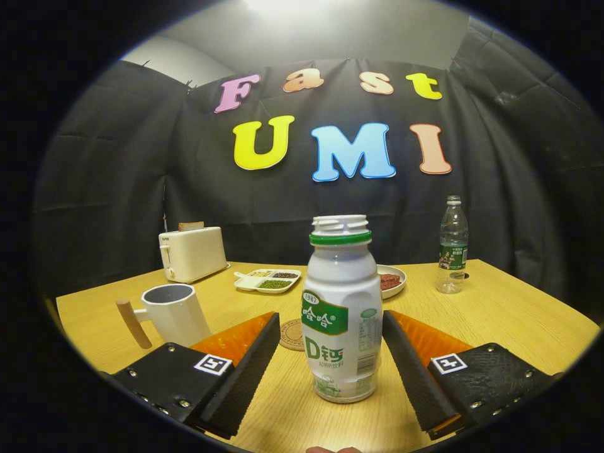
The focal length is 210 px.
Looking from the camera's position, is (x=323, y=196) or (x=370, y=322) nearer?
(x=370, y=322)

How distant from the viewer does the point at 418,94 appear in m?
0.676

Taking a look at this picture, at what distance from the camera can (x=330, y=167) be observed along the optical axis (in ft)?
2.554

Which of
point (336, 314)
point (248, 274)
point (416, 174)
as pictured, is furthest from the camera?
point (416, 174)

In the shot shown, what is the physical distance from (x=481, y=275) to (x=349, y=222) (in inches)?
21.03

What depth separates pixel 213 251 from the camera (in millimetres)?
611

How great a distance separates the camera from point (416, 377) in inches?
2.25

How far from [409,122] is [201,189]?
1018 mm

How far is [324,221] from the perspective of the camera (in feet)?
0.377

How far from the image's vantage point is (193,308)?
0.190 meters

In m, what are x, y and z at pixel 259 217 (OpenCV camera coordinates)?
(-0.178, -0.044, 0.848)

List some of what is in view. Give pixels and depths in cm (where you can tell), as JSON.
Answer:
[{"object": "white cup", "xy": [172, 313], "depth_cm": 17.0}, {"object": "cream toaster", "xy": [192, 253], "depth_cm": 53.0}, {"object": "white plastic bottle", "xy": [341, 314], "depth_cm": 10.2}, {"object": "round cork coaster", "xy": [292, 335], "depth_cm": 24.6}, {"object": "wooden table", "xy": [511, 314]}, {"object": "clear water bottle", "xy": [452, 245]}]

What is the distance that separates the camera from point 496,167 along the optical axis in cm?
56.5

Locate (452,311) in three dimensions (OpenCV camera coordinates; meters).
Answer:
(0.246, 0.164, 0.248)

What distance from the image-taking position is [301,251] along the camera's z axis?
2.656 ft

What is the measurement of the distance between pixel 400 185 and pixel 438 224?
236 mm

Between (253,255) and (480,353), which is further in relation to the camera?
(253,255)
